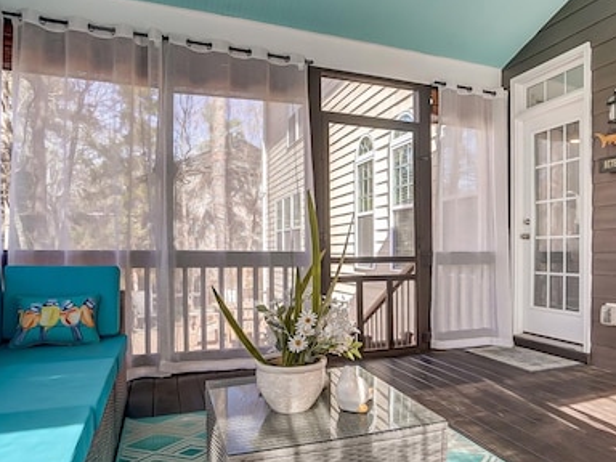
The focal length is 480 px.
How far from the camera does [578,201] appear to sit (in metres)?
3.59

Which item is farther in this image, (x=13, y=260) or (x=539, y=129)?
(x=539, y=129)

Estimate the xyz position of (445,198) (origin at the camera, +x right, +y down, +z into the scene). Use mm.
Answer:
(1224, -291, 4082)

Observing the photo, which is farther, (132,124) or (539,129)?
(539,129)

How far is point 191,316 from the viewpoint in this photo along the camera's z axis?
3516mm

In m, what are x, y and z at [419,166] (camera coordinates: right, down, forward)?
(1.00, -0.58, 4.13)

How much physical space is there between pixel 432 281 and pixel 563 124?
5.66 feet

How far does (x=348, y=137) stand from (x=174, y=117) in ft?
5.40

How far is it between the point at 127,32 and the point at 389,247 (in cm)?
265

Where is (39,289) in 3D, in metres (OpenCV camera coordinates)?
(-1.41, 0.31, 2.75)

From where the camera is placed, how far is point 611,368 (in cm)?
319

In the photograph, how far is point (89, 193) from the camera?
329 cm

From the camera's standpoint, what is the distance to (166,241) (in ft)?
11.2

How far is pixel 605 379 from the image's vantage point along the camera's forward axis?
9.82 ft

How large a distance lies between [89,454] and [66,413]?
0.63 ft

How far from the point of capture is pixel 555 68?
3.81 metres

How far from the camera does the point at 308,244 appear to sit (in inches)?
147

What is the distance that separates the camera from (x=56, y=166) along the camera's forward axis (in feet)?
10.6

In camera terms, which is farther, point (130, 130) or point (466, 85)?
point (466, 85)

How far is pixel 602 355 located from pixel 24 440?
3511 millimetres

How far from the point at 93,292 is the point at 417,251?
253 centimetres
